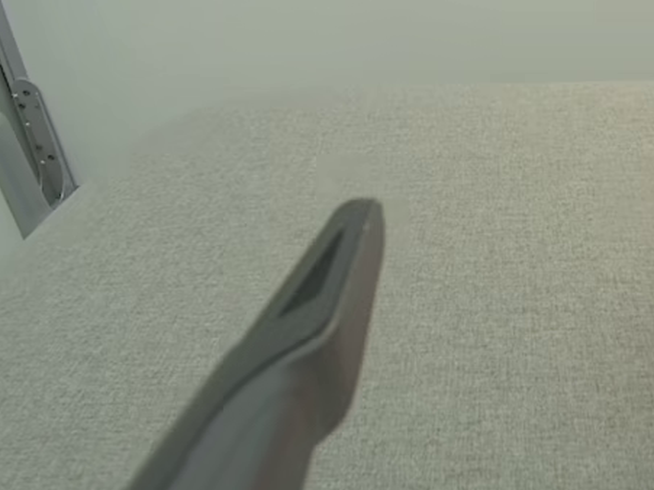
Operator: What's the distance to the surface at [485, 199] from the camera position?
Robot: 36.7 centimeters
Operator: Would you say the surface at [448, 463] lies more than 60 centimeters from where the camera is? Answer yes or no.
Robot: no
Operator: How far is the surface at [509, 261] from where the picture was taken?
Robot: 32.1 centimeters
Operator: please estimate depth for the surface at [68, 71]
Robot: 101.7 centimeters
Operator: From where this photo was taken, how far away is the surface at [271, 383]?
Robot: 8.0 centimeters
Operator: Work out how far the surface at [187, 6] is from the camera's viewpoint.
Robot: 92.2 centimeters
